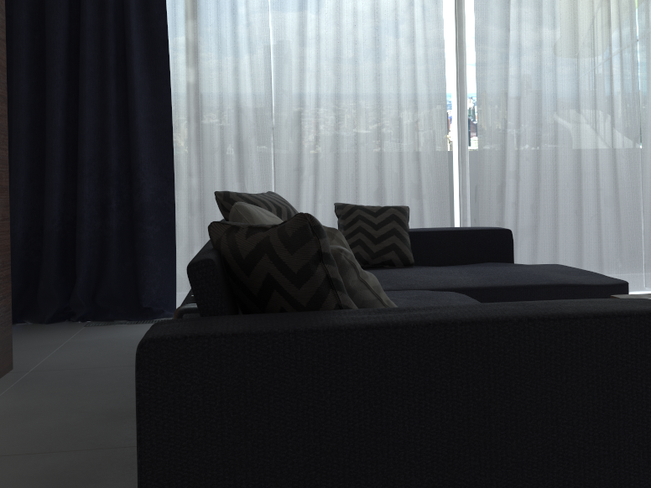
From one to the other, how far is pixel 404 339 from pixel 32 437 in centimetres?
154

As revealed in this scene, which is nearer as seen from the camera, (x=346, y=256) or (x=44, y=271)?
(x=346, y=256)

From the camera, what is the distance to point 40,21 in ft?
14.3

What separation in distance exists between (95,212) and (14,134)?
0.63 m

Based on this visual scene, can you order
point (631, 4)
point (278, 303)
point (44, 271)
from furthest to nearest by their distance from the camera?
point (631, 4) > point (44, 271) > point (278, 303)

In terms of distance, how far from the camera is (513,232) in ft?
15.4

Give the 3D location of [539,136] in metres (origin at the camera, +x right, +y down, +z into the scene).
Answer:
(1.37, -0.69, 4.64)

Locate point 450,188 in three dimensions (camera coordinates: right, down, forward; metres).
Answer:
(0.82, -0.36, 4.80)

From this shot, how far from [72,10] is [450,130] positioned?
2433mm

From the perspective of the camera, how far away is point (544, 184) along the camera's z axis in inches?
186

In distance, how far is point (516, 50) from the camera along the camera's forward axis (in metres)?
4.62

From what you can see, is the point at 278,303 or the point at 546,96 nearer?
the point at 278,303

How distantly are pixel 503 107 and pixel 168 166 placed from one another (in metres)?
2.11

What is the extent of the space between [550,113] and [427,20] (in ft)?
3.27

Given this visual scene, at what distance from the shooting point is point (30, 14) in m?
4.31

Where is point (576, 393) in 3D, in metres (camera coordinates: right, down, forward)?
(0.45, 0.27, 1.33)

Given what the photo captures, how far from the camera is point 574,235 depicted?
4.73 metres

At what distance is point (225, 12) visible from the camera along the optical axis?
14.8 feet

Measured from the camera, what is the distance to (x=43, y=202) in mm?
4411

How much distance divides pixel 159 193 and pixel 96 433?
7.53 feet

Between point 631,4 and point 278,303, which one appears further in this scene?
point 631,4

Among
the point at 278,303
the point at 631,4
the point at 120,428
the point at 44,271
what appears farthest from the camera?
the point at 631,4

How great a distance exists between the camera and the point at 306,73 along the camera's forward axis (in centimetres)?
455
